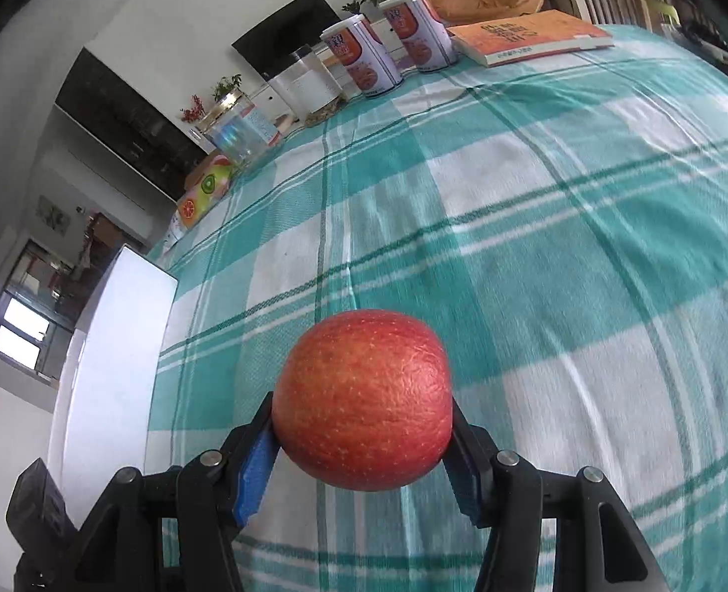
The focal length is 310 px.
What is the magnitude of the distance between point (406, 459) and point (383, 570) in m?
0.084

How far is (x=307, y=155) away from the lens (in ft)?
1.143

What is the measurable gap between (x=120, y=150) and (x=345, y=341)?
148.05 inches

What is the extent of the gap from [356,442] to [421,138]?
255mm

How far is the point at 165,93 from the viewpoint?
1.983 meters

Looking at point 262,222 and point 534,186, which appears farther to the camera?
point 262,222

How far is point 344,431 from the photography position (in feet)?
0.241

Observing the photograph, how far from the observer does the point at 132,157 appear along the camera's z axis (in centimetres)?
237.3

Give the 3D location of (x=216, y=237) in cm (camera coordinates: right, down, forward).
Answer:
(-19.7, -8.1, 37.6)

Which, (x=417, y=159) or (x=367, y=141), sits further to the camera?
(x=367, y=141)

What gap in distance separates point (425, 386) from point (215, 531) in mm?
64

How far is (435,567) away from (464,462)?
0.071 metres

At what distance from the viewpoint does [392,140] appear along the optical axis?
0.884 feet

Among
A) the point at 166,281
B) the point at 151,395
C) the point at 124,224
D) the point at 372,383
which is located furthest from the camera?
the point at 124,224

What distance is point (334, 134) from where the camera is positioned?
345 mm

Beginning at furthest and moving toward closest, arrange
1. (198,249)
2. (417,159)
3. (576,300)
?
1. (198,249)
2. (417,159)
3. (576,300)

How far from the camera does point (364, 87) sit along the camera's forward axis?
0.351 meters

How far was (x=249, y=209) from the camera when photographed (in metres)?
0.361

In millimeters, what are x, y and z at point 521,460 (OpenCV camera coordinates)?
(44, 44, 67)

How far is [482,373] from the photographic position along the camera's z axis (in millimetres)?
128

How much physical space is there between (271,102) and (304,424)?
2906mm

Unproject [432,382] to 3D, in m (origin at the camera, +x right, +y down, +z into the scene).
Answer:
(0.019, 0.023, 0.080)

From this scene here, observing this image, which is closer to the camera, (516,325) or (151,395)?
(516,325)
